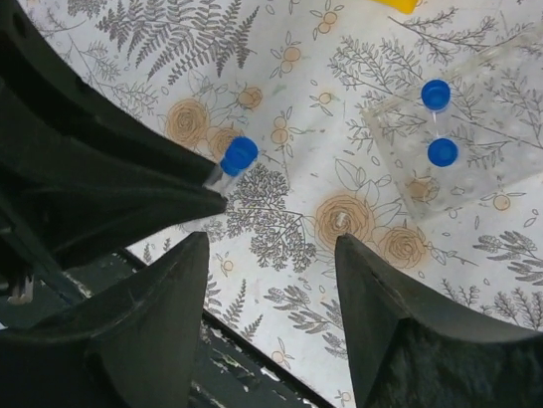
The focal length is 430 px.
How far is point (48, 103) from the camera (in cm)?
14.9
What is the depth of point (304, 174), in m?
0.304
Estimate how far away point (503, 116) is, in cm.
26.2
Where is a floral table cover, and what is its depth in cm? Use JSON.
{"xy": [230, 50], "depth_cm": 33.4}
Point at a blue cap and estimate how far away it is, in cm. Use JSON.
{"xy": [242, 153], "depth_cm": 18.4}
